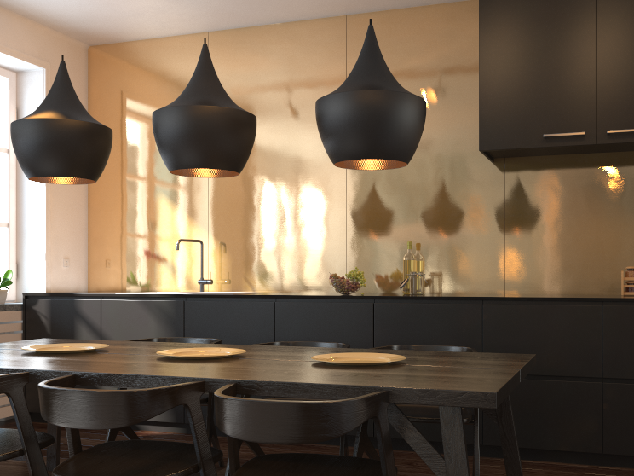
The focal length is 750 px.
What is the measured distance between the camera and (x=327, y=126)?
2.71 meters

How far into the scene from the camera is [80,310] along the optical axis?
509 centimetres

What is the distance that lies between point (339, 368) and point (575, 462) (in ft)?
6.55

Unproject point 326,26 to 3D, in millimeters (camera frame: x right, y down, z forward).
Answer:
(71, -1459, 5290)

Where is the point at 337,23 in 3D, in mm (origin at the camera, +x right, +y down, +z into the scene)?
(147, -1470, 5262)

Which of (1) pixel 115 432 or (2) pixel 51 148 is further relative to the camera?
(1) pixel 115 432

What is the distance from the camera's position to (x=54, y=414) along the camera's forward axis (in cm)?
225

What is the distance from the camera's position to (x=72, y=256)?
19.0 ft

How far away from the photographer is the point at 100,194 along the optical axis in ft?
19.5

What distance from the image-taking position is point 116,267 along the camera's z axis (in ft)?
19.2

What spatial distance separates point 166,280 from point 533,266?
8.80ft

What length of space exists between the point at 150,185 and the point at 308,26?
1.66 metres

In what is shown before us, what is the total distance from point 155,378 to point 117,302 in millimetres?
2666

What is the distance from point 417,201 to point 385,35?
1.14 m

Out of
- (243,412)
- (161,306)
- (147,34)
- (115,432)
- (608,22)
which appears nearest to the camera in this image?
(243,412)

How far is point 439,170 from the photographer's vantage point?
4939 millimetres

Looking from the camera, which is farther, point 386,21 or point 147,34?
point 147,34

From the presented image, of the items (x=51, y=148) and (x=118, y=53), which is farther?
(x=118, y=53)

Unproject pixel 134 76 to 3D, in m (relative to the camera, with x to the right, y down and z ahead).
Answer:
(-1.38, -1.22, 5.87)

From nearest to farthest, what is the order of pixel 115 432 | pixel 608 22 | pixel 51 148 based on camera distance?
pixel 51 148 → pixel 115 432 → pixel 608 22

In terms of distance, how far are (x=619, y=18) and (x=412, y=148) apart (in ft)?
6.92

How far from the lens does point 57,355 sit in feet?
10.2

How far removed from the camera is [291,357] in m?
2.98
